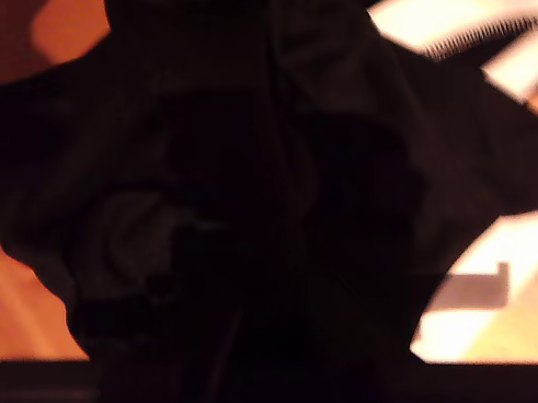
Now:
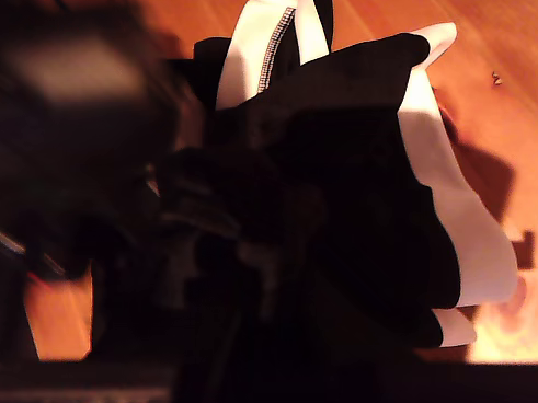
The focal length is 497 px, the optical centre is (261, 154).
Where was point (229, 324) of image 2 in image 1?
on the gripper
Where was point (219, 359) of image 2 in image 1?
on the gripper
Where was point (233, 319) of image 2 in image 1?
on the gripper
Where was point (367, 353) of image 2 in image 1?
on the gripper
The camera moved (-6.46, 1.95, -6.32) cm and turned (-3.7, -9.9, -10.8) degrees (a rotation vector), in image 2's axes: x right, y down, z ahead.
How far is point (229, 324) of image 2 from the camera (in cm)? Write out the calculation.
In image 1: it moves with the camera, so can't triangulate
Depth by eye ≈ 8.9 cm
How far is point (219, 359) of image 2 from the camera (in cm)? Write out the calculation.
In image 1: it moves with the camera, so can't triangulate
Depth by eye ≈ 8.0 cm
